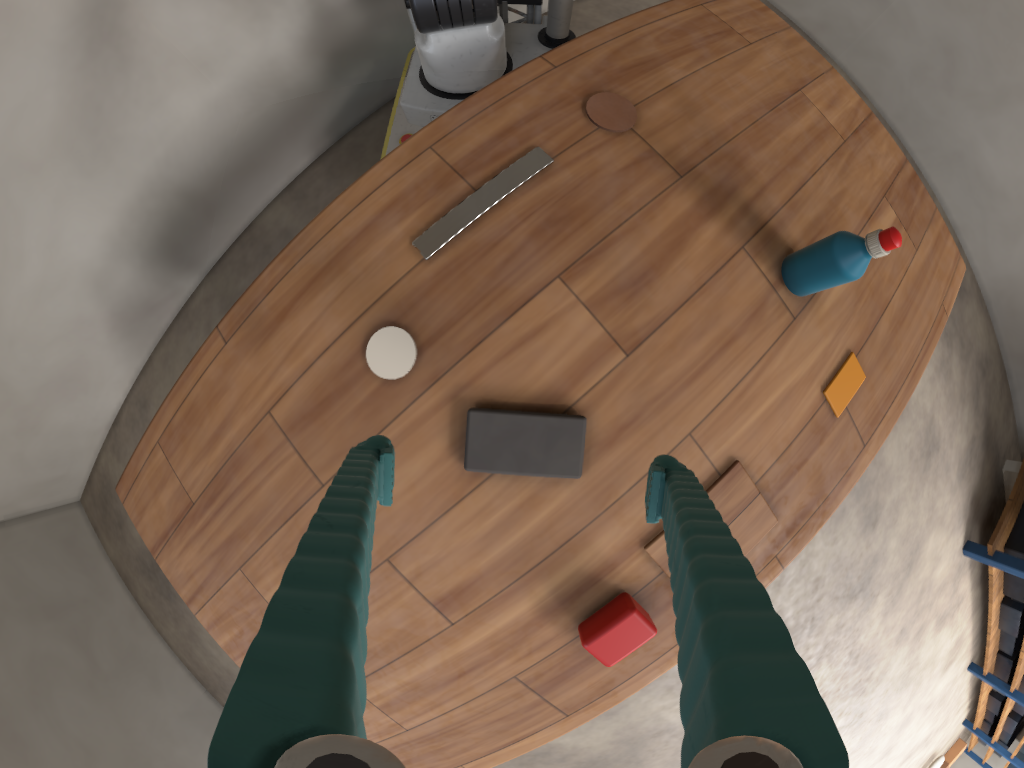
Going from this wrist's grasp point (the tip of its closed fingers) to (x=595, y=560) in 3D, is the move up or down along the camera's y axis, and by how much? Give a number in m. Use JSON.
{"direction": "down", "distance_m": 0.141}

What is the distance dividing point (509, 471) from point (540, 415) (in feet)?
0.227

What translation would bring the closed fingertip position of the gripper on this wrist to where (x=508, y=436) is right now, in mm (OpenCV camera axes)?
(-11, -15, 129)

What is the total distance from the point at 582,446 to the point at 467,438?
124 mm

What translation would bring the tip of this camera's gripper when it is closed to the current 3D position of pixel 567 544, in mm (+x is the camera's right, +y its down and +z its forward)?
(58, 118, 146)

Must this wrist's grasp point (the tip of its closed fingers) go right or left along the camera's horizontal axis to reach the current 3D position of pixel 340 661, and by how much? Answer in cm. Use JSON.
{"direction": "left", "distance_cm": 4.0}

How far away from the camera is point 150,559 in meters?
1.239

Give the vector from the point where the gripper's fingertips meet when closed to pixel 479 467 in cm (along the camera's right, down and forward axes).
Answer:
(-4.2, 1.9, 13.0)

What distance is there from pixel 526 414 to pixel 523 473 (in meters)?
0.064

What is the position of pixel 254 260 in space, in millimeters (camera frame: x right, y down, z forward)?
(-959, -460, 1225)

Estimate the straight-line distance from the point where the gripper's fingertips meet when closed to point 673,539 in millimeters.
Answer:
145

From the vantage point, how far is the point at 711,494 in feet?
1.411

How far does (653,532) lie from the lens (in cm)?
43.9

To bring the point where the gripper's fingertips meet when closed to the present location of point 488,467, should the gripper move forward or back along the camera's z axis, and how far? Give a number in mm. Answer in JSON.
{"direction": "forward", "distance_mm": 129}

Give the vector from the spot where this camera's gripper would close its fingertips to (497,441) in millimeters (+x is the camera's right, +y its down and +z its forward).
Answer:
(-23, -9, 129)

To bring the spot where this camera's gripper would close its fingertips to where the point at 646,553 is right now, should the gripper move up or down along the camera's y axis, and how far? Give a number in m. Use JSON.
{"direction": "down", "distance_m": 0.136}

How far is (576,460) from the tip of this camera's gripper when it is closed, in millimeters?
143

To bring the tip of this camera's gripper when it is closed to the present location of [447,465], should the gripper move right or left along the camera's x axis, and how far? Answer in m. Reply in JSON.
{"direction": "left", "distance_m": 0.080}

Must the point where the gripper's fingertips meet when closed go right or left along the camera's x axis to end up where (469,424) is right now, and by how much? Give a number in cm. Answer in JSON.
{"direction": "left", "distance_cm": 5.3}

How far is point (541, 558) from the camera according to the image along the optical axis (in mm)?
441
